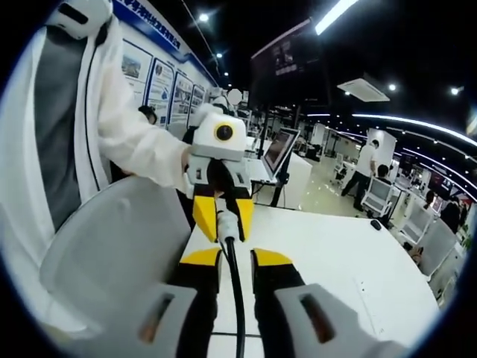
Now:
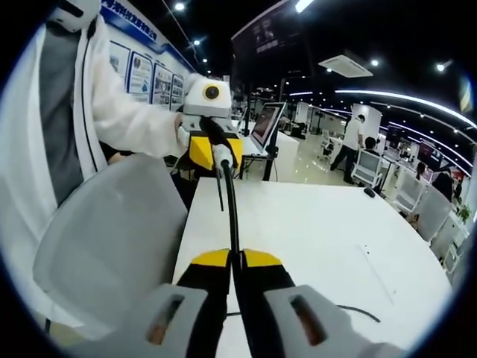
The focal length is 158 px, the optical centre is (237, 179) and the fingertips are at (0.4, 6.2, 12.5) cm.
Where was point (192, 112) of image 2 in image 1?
[201, 152]
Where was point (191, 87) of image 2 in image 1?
[201, 122]
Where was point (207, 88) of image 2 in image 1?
[219, 127]
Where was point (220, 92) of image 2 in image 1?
[233, 132]
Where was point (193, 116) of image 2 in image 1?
[201, 158]
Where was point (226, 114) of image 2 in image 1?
[239, 156]
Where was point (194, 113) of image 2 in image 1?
[203, 154]
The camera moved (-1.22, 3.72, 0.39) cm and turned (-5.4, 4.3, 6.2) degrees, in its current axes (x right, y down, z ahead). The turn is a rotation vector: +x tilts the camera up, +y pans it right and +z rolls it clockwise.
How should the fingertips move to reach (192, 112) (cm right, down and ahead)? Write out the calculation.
Match in image 1: (201, 152)
Lens distortion: too large to triangulate
Estimated depth: about 23.4 cm
Right of the camera: about -7.4 cm
Down from the camera: about -11.1 cm
From the fingertips = (right, down, depth) - fingertips = (-7.4, -11.1, 23.4) - (0.4, 6.2, 12.5) = (-7.8, -17.3, 10.9) cm
If I closed now, would that point be between the fingertips? no
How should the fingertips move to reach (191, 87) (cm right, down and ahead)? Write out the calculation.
Match in image 1: (201, 122)
Lens distortion: too large to triangulate
Estimated depth: about 22.1 cm
Right of the camera: about -7.8 cm
Down from the camera: about -15.3 cm
From the fingertips = (right, down, depth) - fingertips = (-7.8, -15.3, 22.1) - (0.4, 6.2, 12.5) = (-8.2, -21.5, 9.6) cm
If I closed now, would that point be between the fingertips? no
